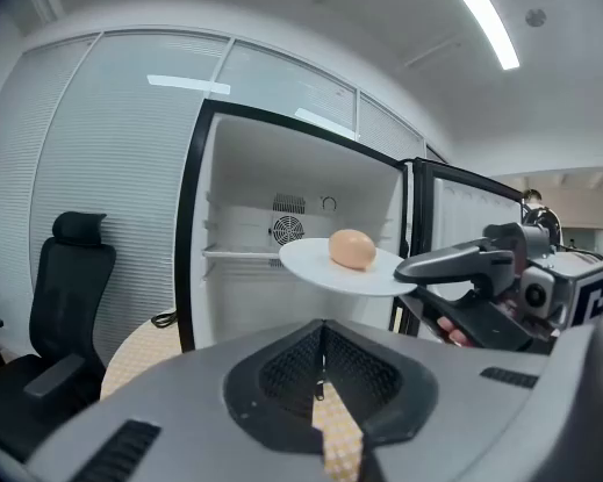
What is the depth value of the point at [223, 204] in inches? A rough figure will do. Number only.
16
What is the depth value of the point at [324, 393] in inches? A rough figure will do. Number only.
11
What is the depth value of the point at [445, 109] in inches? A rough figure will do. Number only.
77
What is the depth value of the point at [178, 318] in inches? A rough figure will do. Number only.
8
